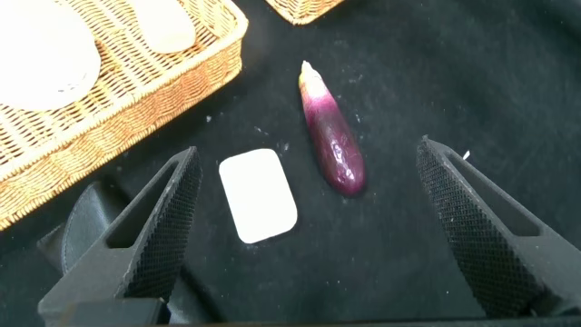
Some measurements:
In camera coordinates, point (548, 65) has a depth of 18.3 in.
From where the picture was taken, point (158, 152) is about 11.7 in away.
Comparing how far point (55, 157) and point (550, 56) are from the camera, the farther is point (550, 56).
The distance from the camera to point (320, 30) is 15.8 in.
